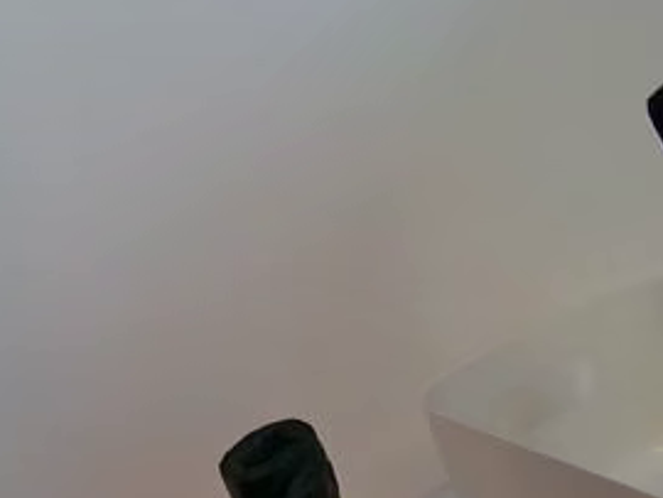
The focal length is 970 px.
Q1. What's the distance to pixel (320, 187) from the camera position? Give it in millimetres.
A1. Somewhere near 584 millimetres.

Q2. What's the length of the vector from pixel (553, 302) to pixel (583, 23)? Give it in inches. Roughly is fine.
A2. Somewhere around 7 inches.

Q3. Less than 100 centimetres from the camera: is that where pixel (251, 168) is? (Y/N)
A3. Y

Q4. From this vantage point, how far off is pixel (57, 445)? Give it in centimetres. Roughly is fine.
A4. Depth: 50 centimetres.

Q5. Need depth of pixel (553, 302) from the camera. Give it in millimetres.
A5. It's roughly 696 millimetres from the lens.

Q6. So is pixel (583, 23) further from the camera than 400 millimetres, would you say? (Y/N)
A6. Y

